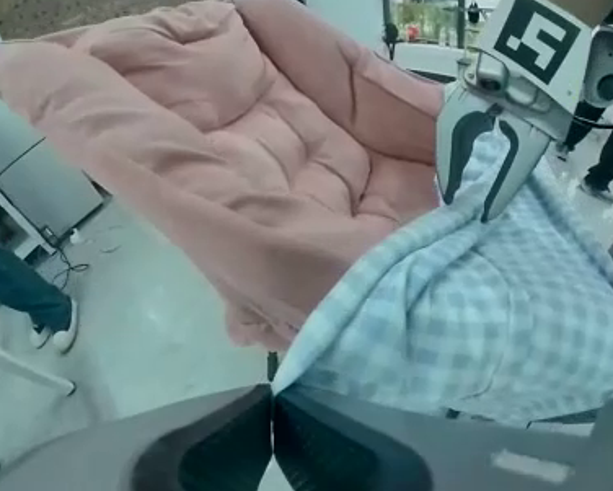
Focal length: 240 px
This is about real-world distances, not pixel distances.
How far would I have to move to get from the spot at pixel (313, 477) to the spot at pixel (59, 170) in a straight line? Tell me briefly.
roughly 81.9 in

How far would I have to move to get from the spot at pixel (134, 408) to the spot at pixel (198, 300) in a straight line? Tell me briefly.
roughly 18.2 in

How far would I have to move to get from the spot at pixel (462, 85) to the spot at pixel (93, 92) in a straight line? Tell me briefly.
roughly 12.2 in

which one is more distant the spot at pixel (134, 408) or the spot at pixel (462, 85)
Tell me briefly.
Farther: the spot at pixel (134, 408)

In this image, which is closer: the spot at pixel (59, 170) or the spot at pixel (313, 477)? Tell me briefly.
Should be the spot at pixel (313, 477).

Less than 50 in between the lens and the spot at pixel (198, 300)?
Yes

Which is more close to camera, the spot at pixel (118, 216) or the spot at pixel (93, 92)? Answer in a sentence.
The spot at pixel (93, 92) is nearer the lens.

